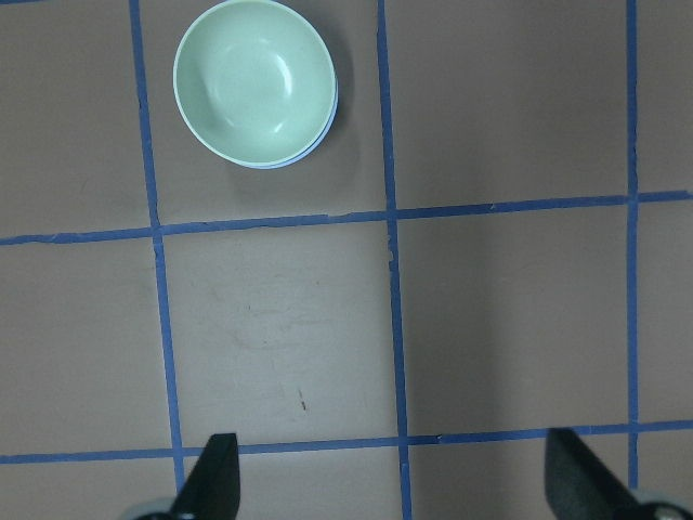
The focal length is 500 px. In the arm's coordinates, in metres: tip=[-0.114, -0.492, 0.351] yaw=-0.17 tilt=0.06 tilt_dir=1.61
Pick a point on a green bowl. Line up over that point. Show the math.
Green bowl: at (253, 69)
Where the gripper would land: (369, 300)
Offset right in the image: about -0.107 m
Offset up in the image: about 0.228 m
Image right, in the arm's axes = (cos(yaw), sin(yaw)) = (cos(-0.17), sin(-0.17)) = (0.986, -0.169)
Image up, in the arm's axes = (-sin(yaw), cos(yaw)) = (0.169, 0.986)
Move = offset right * image right + offset up * image up = -0.107 * (0.986, -0.169) + 0.228 * (0.169, 0.986) = (-0.067, 0.243) m
Goal = tip + move = (-0.114, -0.492) + (-0.067, 0.243) = (-0.181, -0.249) m
Length of the move = sqrt((-0.067)^2 + 0.243^2) = 0.252 m
Lined up before moving (within 0.02 m)? 0.252 >= 0.02, so no
